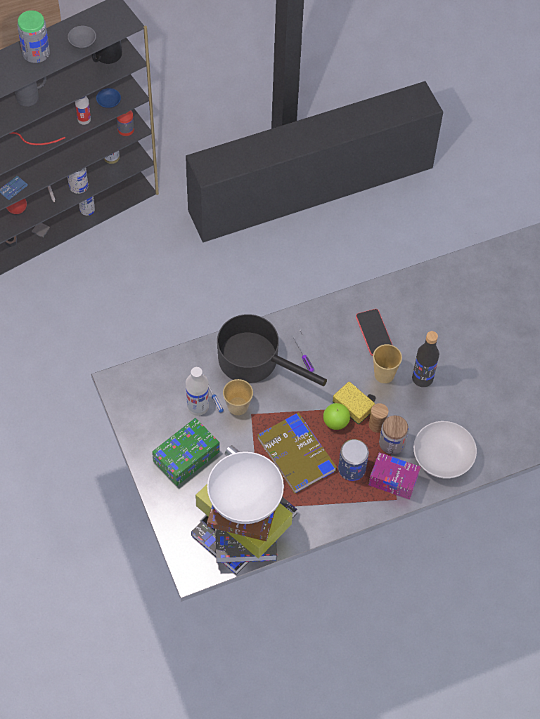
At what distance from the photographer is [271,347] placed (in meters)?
4.323

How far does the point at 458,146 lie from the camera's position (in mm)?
5663

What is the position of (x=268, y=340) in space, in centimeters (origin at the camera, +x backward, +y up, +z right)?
(-433.4, 5.2, -0.5)

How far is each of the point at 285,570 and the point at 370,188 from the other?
150.3 cm

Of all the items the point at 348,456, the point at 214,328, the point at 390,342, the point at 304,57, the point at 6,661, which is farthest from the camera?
the point at 304,57

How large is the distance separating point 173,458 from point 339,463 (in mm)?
441

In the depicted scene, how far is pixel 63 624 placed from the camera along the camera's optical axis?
4.731 metres

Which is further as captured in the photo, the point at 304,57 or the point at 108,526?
the point at 304,57

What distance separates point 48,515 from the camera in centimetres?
490.8

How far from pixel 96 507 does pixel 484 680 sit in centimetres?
132.8

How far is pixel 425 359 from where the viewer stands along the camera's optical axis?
163.39 inches

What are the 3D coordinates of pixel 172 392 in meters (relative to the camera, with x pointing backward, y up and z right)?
(-4.252, -0.090, -0.268)

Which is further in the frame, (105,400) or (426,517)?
(426,517)

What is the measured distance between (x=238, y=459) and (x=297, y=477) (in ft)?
0.835

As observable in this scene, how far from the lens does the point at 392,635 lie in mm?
4738

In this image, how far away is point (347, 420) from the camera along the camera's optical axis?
164.11 inches

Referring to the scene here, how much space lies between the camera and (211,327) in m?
5.262
